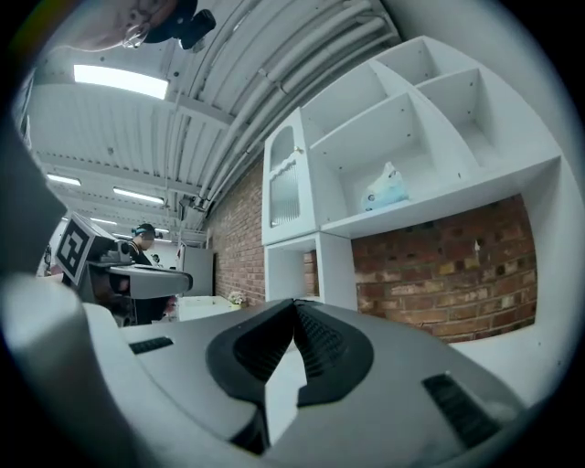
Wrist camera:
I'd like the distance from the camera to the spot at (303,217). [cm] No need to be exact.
43 centimetres
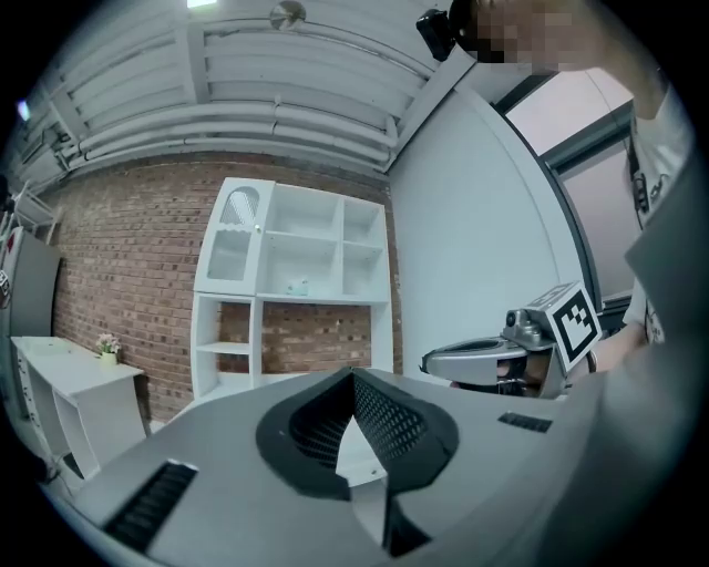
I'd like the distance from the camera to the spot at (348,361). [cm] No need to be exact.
109 centimetres
